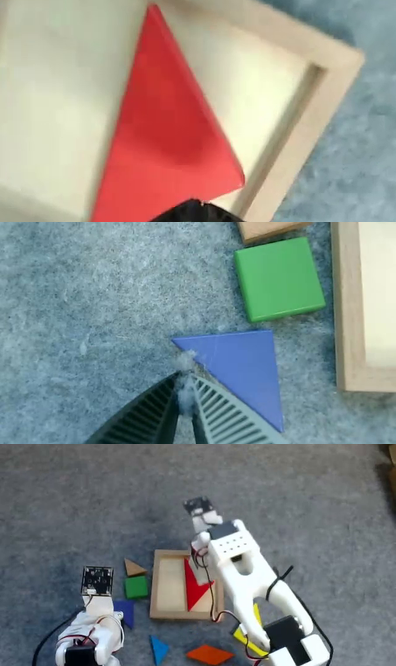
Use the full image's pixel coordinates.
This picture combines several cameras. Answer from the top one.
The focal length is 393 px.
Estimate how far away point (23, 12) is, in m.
0.128
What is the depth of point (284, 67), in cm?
13.2
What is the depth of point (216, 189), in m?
0.148
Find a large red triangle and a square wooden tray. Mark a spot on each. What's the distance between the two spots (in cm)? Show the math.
Large red triangle: pixel (164, 127), depth: about 13.8 cm
Square wooden tray: pixel (269, 32), depth: about 12.2 cm
Difference across the image: about 4.6 cm
Depth difference = 13.8 - 12.2 = 1.6 cm
Total distance = sqrt(difference across the image^2 + depth difference^2) = sqrt(4.6^2 + 1.6^2) = 4.9 cm
